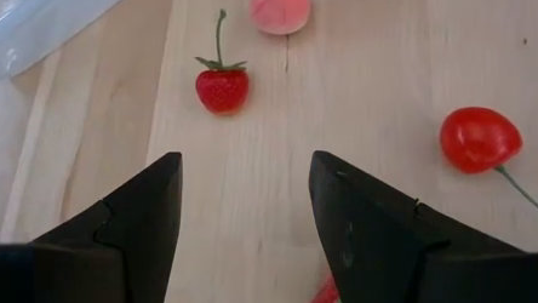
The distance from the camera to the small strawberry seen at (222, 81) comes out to 19.4 cm.
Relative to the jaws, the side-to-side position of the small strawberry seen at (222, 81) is 0.6 cm to the left.
